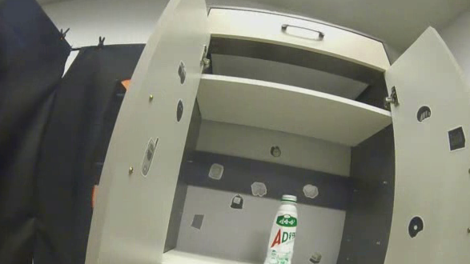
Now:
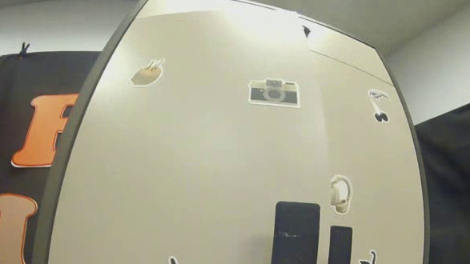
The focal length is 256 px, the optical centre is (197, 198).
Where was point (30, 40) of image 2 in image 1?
[104, 33]
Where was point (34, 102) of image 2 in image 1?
[118, 85]
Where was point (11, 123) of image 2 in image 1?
[100, 103]
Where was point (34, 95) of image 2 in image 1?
[117, 80]
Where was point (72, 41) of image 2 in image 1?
[140, 33]
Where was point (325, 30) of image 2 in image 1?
[336, 29]
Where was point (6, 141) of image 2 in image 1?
[98, 116]
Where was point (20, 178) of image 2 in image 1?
hidden
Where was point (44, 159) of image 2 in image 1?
hidden
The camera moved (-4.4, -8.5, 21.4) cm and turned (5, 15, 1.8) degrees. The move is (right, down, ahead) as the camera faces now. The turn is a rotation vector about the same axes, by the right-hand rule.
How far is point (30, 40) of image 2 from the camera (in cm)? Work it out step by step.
Same point in image 1: (104, 33)
Lens distortion: too large to triangulate
Depth by eye ≈ 79.0 cm
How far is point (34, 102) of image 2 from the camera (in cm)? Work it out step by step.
Same point in image 1: (118, 85)
Lens distortion: too large to triangulate
Depth by eye ≈ 70.9 cm
